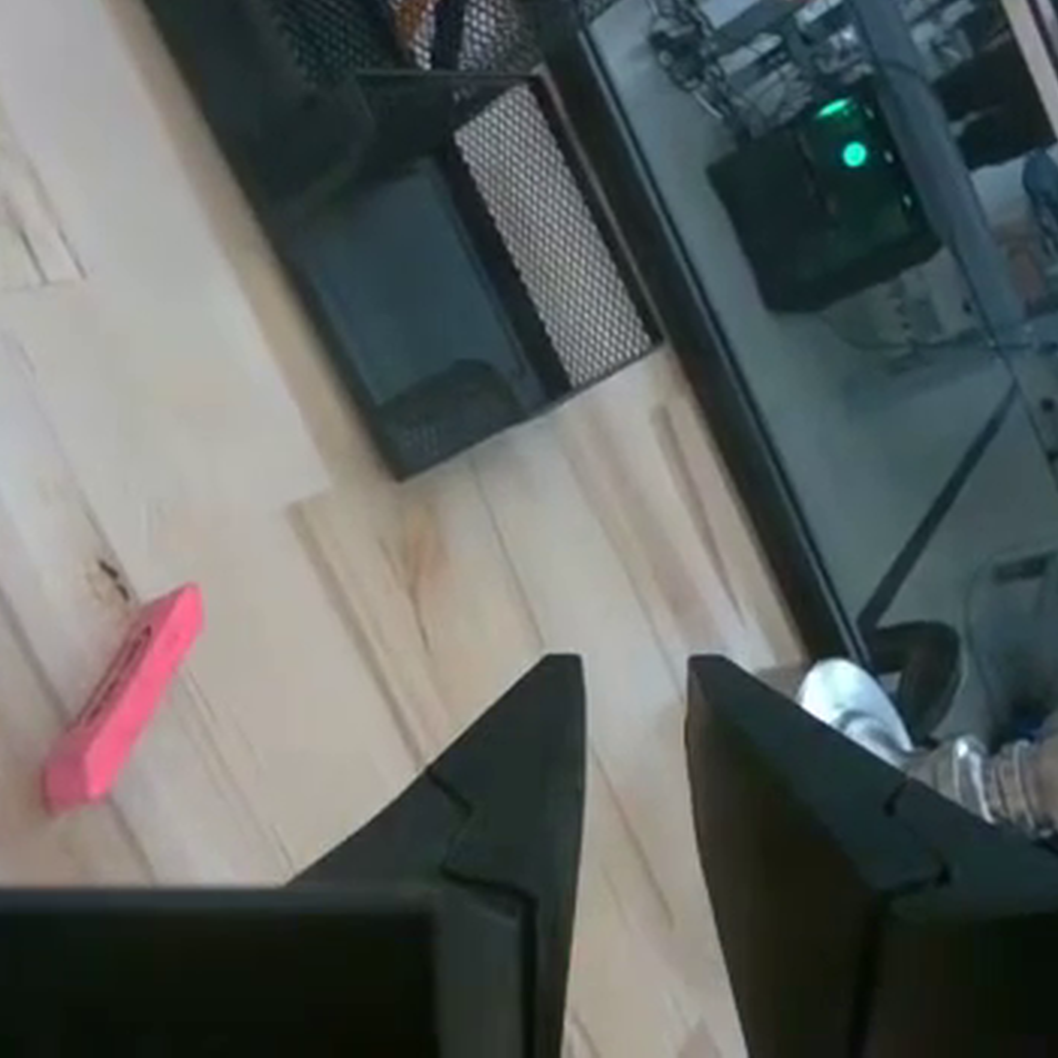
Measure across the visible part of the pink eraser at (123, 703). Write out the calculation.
Real size ≈ 5.0 cm
Edges: (57, 808), (195, 589)
Apparent size = √((195 − 57)² + (808 − 589)²) = 259 px
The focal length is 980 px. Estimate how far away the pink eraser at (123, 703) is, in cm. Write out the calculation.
Depth = focal length × real size ÷ apparent size = 980 × 5.0 ÷ 259 = 18.9 cm
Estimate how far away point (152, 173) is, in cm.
26.2
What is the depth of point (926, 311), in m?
3.122
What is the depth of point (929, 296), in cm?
308.8
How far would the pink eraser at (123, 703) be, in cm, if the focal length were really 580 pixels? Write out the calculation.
Depth = focal length × real size ÷ apparent size = 580 × 5.0 ÷ 259 = 11.2 cm
